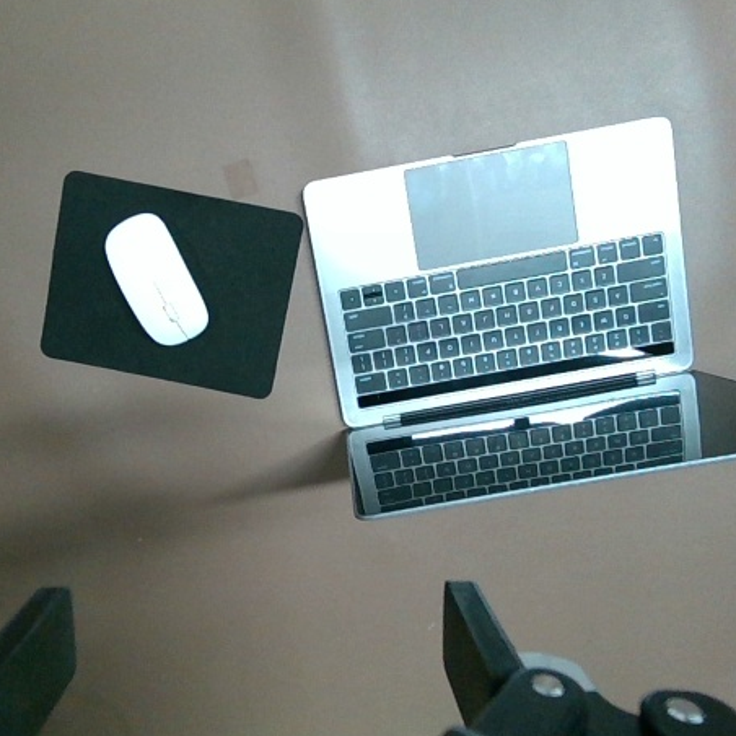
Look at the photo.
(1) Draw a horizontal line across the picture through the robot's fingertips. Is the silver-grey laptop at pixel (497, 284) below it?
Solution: no
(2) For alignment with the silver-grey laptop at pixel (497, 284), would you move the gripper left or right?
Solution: right
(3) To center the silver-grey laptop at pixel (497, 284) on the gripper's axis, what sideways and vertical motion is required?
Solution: right 0.174 metres, up 0.094 metres
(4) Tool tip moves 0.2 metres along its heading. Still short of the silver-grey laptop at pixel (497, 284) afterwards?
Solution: yes
